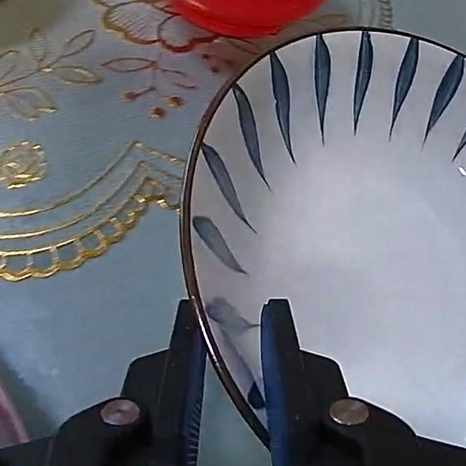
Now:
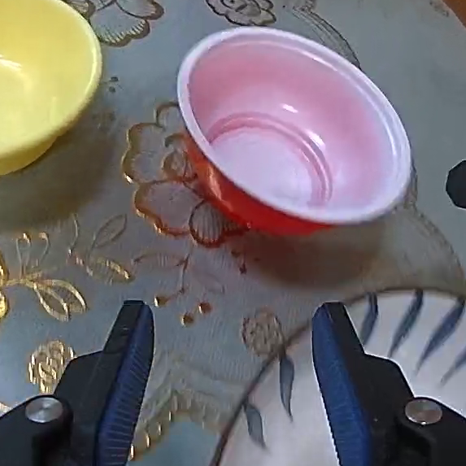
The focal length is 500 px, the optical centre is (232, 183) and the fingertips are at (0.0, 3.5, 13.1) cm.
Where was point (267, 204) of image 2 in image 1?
out of view
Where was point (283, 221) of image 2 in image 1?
out of view
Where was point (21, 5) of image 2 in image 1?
out of view
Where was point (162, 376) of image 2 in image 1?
[132, 168]
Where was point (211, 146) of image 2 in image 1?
out of view
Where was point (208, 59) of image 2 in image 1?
out of view
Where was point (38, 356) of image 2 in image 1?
[4, 154]
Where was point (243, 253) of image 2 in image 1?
[214, 56]
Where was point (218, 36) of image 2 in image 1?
out of view
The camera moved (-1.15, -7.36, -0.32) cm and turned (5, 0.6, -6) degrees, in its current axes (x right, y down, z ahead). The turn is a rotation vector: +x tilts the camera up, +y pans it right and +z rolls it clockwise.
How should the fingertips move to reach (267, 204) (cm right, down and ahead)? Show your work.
Same point in image 1: out of view, so can't triangulate
Depth by eye ≈ 19.0 cm
Right of the camera = (x − centre x) × depth ÷ focal length = (267 − 232) × 19.0 ÷ 500 = 1.3 cm
Down from the camera = (y − centre y) × depth ÷ focal length = (204 − 183) × 19.0 ÷ 500 = 0.8 cm
Offset = (right, down, depth) − fingertips = (1.3, 0.8, 19.0) − (0.0, 3.5, 13.1) = (1.3, -2.7, 5.9) cm
Would the fingertips close on that exact spot? no
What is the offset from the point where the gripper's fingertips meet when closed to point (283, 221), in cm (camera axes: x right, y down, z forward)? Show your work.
Same point in image 1: out of view, so can't triangulate
Depth by eye ≈ 19.9 cm
Right of the camera = (x − centre x) × depth ÷ focal length = (283 − 232) × 19.9 ÷ 500 = 2.0 cm
Down from the camera = (y − centre y) × depth ÷ focal length = (221 − 183) × 19.9 ÷ 500 = 1.5 cm
Offset = (right, down, depth) − fingertips = (2.0, 1.5, 19.9) − (0.0, 3.5, 13.1) = (2.0, -2.0, 6.8) cm
Would the fingertips close on that exact spot? no
